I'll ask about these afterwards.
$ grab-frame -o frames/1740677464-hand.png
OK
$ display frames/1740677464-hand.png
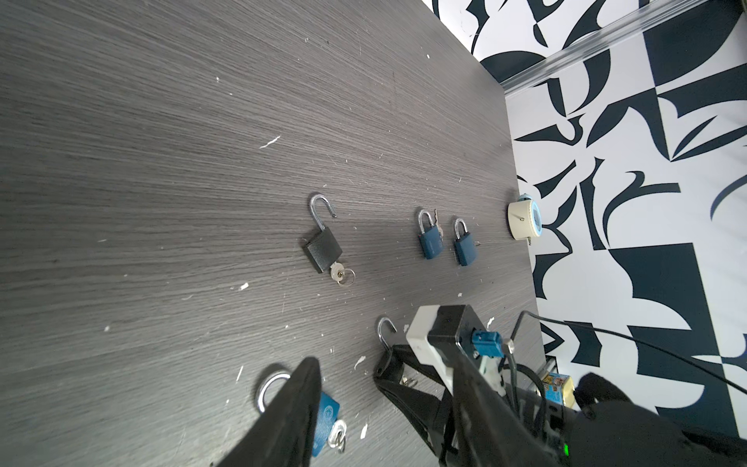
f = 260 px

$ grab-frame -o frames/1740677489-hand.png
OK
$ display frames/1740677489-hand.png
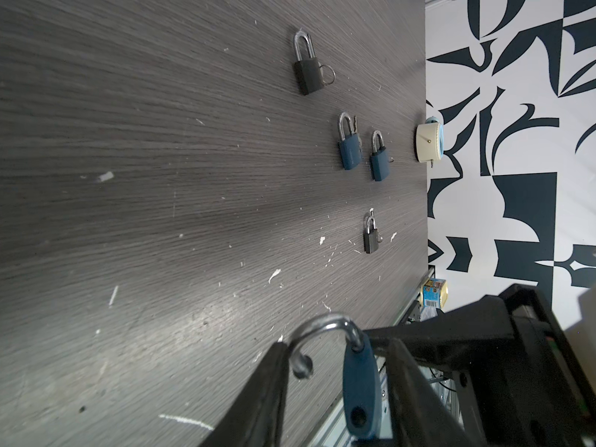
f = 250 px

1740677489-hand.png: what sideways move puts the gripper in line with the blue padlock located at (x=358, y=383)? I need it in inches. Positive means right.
0.4

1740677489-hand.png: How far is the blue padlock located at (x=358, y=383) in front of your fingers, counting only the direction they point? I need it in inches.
0.2

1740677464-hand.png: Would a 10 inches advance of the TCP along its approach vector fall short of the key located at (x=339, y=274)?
Nope

